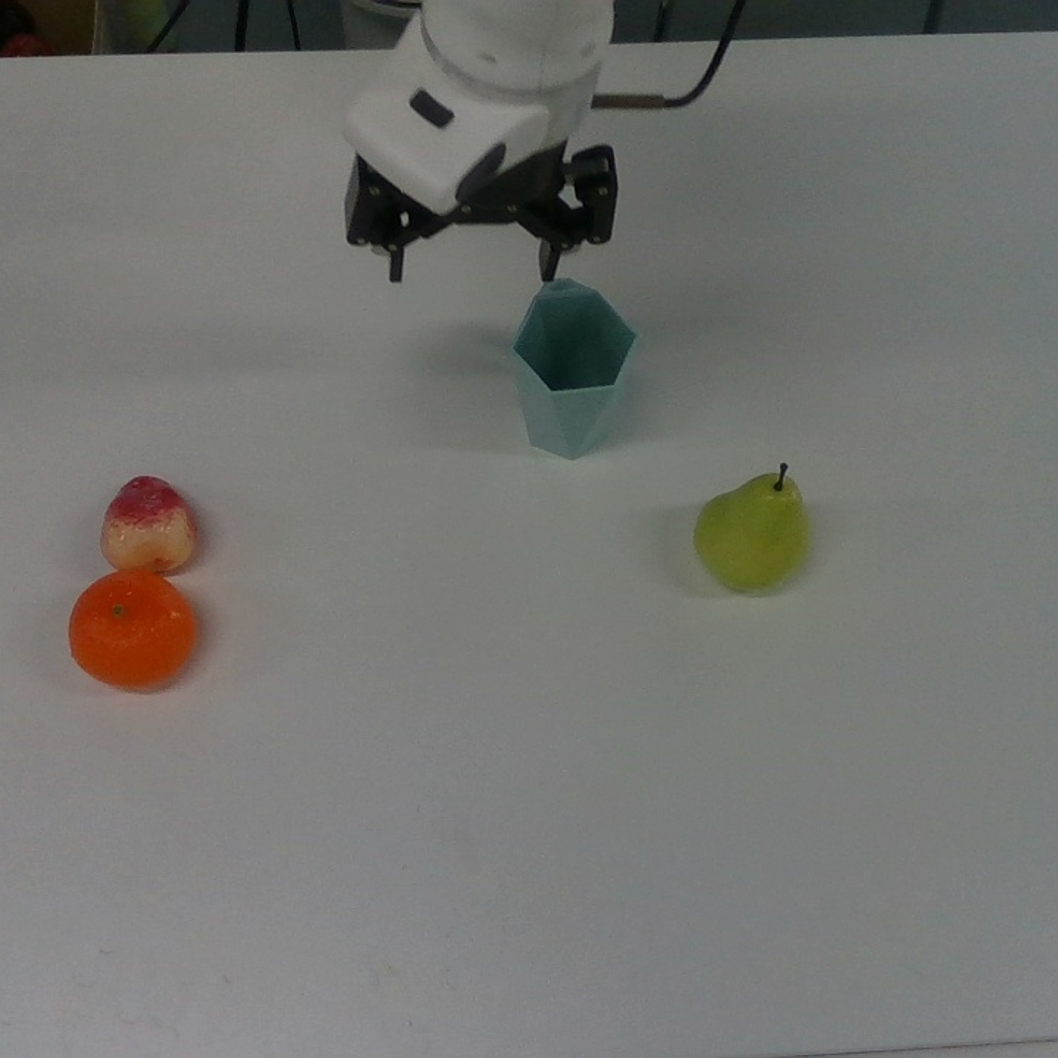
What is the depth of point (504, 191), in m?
0.669
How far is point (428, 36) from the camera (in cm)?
59.4
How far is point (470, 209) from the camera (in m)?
0.710
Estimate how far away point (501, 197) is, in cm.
67.2
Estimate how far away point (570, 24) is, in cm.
56.1
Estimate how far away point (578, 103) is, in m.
0.618
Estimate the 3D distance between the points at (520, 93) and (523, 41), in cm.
2.8
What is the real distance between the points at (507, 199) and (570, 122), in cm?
6.2
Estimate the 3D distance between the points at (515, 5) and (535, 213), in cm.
18.9
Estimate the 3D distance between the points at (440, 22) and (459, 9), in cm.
1.8
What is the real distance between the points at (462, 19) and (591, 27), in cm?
5.7
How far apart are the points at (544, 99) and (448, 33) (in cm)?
5.1
